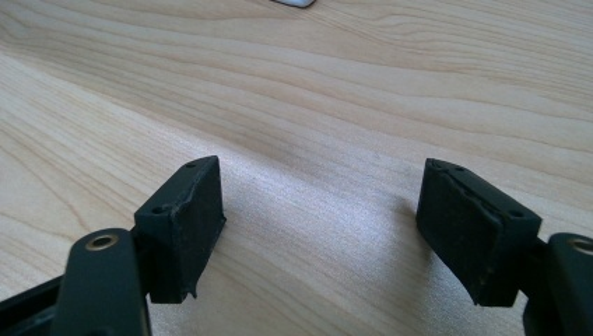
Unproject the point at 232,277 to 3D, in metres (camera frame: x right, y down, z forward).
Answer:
(-0.020, 0.035, 0.095)

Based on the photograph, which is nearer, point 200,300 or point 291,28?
point 200,300

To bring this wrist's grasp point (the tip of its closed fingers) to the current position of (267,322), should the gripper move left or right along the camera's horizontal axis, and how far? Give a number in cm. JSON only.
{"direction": "left", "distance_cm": 1.7}

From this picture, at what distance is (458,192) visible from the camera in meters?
0.073

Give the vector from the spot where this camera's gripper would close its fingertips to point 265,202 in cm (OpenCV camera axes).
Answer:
(-2.0, 0.6, -0.5)

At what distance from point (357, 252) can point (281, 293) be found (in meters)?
0.027

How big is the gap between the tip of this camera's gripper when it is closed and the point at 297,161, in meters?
0.013

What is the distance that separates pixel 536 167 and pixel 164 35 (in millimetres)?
173

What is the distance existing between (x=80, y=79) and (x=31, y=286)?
0.088 meters

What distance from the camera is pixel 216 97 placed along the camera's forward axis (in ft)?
0.429

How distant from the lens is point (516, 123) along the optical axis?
0.410 ft

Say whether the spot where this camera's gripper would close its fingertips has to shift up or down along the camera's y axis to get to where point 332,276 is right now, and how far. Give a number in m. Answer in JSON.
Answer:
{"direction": "down", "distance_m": 0.028}

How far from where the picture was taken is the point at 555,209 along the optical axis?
107mm

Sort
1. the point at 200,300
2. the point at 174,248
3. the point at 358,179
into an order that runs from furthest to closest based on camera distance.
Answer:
the point at 358,179 → the point at 200,300 → the point at 174,248

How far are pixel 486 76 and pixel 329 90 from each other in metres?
0.073

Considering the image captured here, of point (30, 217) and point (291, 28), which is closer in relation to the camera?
point (30, 217)

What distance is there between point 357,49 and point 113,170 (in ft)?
0.386

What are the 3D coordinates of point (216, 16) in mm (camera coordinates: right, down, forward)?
(-41, -78, 157)

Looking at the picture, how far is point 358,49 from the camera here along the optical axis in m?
0.145

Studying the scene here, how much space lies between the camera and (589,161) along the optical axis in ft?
0.382

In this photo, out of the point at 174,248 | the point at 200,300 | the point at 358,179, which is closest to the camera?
the point at 174,248

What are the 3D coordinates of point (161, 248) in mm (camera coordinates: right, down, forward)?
(-28, 17, 63)

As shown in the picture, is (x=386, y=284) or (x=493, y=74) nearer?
(x=386, y=284)

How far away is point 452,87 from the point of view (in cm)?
13.4

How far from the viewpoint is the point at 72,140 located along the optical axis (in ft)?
0.393

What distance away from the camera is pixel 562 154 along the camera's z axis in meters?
0.118
